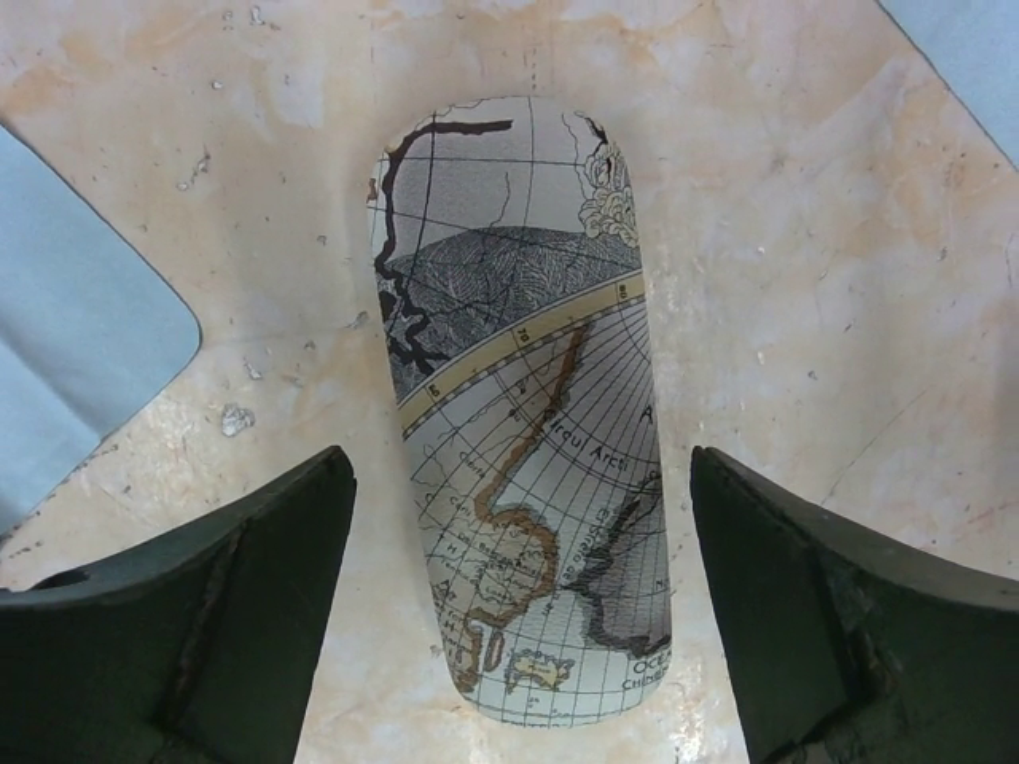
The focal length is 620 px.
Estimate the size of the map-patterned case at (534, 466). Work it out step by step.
Actual size ≈ 15.4 cm
Edges: (486, 100), (568, 725)
Size in pixels = √((568 − 486)² + (725 − 100)²) = 630 px
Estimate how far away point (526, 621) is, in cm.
15.0
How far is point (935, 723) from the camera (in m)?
0.063
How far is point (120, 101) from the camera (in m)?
0.150
